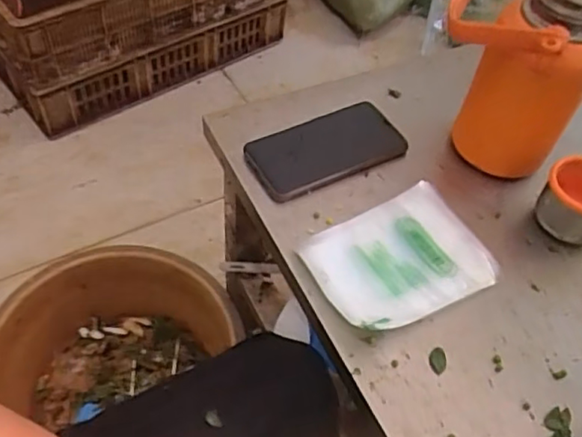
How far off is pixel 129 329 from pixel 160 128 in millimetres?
528

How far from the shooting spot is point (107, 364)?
3.016ft

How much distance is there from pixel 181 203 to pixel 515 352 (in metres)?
0.803

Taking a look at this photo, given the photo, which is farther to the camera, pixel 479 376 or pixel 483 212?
pixel 483 212

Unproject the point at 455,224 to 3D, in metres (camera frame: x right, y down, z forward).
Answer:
(0.152, 0.005, 0.554)

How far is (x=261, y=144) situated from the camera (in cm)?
59.7

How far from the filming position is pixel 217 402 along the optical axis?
0.456 metres

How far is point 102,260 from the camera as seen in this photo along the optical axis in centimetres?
89.6

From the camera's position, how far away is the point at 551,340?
1.615 ft

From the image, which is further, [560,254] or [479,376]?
[560,254]

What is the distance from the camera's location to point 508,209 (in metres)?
0.584

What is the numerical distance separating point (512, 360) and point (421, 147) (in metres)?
0.241

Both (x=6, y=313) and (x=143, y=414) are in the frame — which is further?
(x=6, y=313)

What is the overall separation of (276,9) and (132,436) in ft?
3.890

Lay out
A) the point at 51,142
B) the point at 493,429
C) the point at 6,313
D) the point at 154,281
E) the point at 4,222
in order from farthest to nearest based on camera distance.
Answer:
the point at 51,142, the point at 4,222, the point at 154,281, the point at 6,313, the point at 493,429

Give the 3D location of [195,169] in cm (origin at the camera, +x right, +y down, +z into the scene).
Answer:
(-19.5, -10.0, 122.7)

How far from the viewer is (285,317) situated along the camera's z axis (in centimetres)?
72.8

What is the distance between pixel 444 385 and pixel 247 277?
360 millimetres

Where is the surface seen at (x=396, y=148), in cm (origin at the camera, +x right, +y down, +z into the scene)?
(10.7, -7.1, 61.3)

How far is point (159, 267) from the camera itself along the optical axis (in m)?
0.897

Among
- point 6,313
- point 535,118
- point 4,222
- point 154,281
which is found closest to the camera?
point 535,118

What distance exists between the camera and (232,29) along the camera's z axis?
1381mm

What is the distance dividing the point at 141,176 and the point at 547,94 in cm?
84.9
